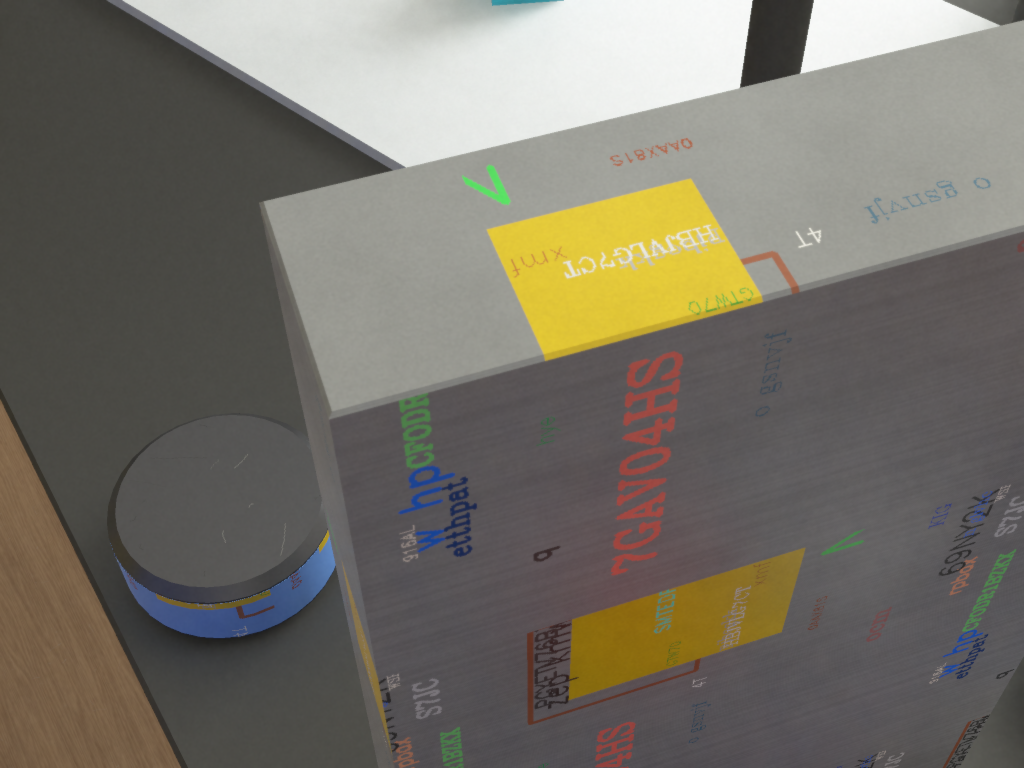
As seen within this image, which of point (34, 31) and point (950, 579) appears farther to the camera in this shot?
point (34, 31)

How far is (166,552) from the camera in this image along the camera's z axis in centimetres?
51.2

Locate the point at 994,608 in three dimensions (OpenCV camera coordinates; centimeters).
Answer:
(12.9, 6.0, 37.9)

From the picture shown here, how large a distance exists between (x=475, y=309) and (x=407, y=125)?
18.66 inches

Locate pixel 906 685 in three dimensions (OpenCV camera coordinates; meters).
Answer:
(0.112, 0.086, 0.401)

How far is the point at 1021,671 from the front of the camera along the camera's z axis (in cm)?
51.7

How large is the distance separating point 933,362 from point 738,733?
0.153 m

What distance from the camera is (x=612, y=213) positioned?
251 mm

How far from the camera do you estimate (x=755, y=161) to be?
25.9cm

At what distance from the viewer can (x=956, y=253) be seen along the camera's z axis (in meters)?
0.247

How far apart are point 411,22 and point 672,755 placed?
18.71 inches

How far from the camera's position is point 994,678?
421 millimetres

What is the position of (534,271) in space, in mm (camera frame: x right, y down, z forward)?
(4, -19, 243)

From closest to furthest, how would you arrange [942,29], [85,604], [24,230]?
[24,230], [942,29], [85,604]

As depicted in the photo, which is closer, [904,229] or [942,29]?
[904,229]

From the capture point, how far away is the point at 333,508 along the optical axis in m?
0.287

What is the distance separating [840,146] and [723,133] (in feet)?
0.071

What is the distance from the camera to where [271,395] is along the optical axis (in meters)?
0.601

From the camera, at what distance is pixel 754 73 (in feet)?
1.559

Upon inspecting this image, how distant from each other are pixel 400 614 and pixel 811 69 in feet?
1.692

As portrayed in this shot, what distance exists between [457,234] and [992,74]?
0.111 m

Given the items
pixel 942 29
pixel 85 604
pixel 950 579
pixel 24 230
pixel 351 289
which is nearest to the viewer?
pixel 351 289

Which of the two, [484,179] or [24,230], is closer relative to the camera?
[484,179]
